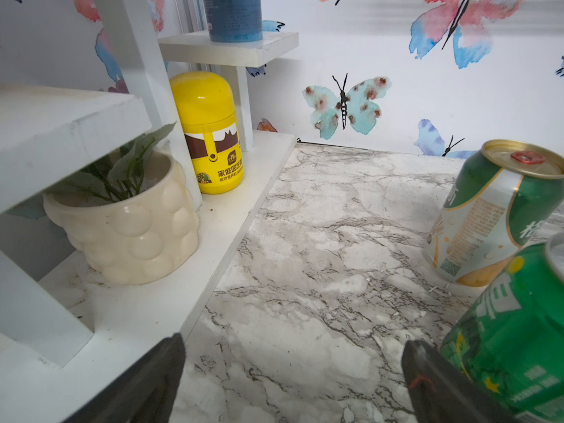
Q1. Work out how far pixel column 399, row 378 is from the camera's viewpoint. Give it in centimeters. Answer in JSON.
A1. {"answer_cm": 16.6}

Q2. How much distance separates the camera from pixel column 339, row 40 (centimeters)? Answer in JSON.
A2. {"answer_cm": 38.4}

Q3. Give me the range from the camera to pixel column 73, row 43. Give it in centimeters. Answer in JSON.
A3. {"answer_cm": 28.2}

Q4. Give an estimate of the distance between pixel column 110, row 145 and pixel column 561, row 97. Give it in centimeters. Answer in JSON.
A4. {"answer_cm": 56.2}

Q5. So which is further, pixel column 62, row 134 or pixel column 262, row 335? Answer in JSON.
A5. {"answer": "pixel column 262, row 335"}

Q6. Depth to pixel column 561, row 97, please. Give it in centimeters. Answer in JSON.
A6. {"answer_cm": 33.9}

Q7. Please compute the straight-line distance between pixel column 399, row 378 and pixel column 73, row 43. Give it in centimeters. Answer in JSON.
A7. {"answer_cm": 44.6}

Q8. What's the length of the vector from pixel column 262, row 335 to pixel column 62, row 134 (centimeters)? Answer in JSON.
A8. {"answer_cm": 16.9}

